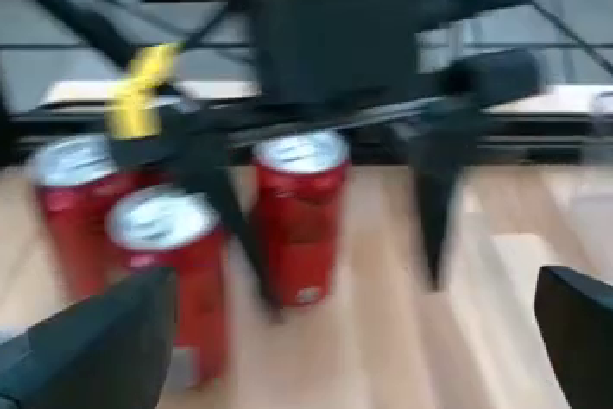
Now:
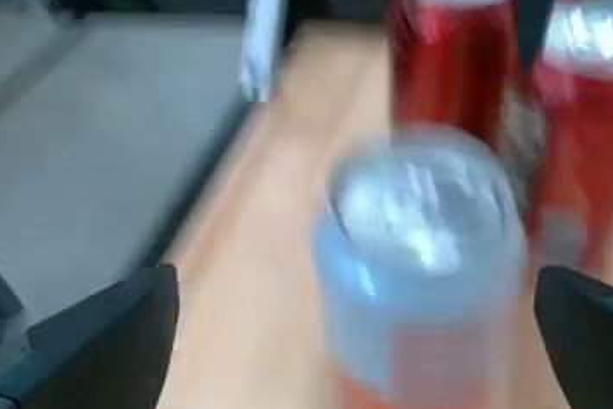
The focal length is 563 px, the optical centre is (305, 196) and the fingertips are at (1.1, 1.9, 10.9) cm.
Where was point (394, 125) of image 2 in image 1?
[57, 270]
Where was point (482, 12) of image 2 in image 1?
[98, 189]
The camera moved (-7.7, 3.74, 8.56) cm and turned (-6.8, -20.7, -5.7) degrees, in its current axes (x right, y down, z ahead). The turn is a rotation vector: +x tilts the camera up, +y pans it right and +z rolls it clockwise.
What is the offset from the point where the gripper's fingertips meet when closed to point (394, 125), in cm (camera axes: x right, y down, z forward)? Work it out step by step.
Same point in image 1: (57, 270)
Lens distortion: small
Corrected for the turn = (57, 270) rotated by (6.8, 20.7, 5.7) degrees = (273, 186)
Disparity in x = 273 - 394 = -121 px
Pixels from centre = 273 - 305 = -32 px
Depth = (focal length * move right - pixels from centre * move ahead) / disparity = (563 * (-7.7) - (-32) * 8.56) / (-121) = (-4335.1 - (-273.92)) / (-121) = -4061.18 / (-121) = 33.6 cm
Right of the camera = (x - centre x) * depth / focal length = (394 - 305) * 33.6 / 563 = 5.3 cm
Down from the camera = (y - centre y) * depth / focal length = (125 - 196) * 33.6 / 563 = -4.2 cm
Offset = (right, down, depth) - fingertips = (5.3, -4.2, 33.6) - (1.1, 1.9, 10.9) = (4.2, -6.1, 22.7) cm
Between the fingers? no
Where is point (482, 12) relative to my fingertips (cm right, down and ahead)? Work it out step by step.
Same point in image 1: (98, 189)
Lens distortion: small
Corrected for the turn = (98, 189) rotated by (6.8, 20.7, 5.7) degrees = (314, 114)
Disparity in x = 314 - 482 = -168 px
Pixels from centre = 314 - 305 = 9 px
Depth = (focal length * move right - pixels from centre * move ahead) / disparity = (563 * (-7.7) - 9 * 8.56) / (-168) = (-4335.1 - 77.04) / (-168) = -4412.14 / (-168) = 26.3 cm
Right of the camera = (x - centre x) * depth / focal length = (482 - 305) * 26.3 / 563 = 8.3 cm
Down from the camera = (y - centre y) * depth / focal length = (12 - 196) * 26.3 / 563 = -8.6 cm
Offset = (right, down, depth) - fingertips = (8.3, -8.6, 26.3) - (1.1, 1.9, 10.9) = (7.2, -10.5, 15.4) cm
Between the fingers? no
